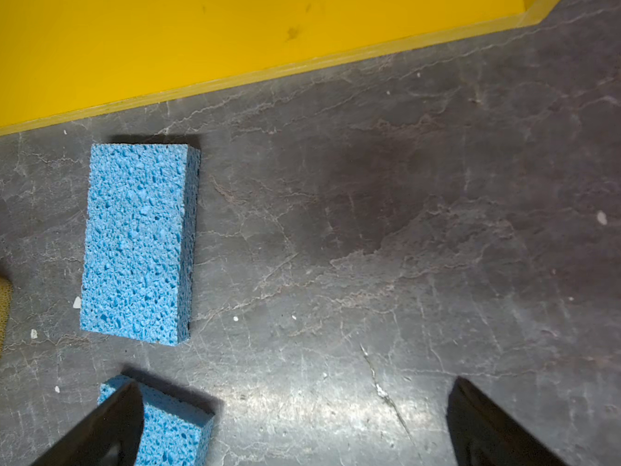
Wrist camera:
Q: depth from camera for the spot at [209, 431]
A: 19.8 cm
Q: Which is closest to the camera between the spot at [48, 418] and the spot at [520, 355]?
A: the spot at [520, 355]
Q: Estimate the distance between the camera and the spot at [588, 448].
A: 16.6 cm
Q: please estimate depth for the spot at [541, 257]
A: 16.9 cm
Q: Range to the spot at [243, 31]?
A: 18.6 cm
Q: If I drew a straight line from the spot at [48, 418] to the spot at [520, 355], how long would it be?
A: 31.9 cm
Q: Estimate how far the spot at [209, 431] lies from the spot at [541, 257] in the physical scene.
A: 21.2 cm
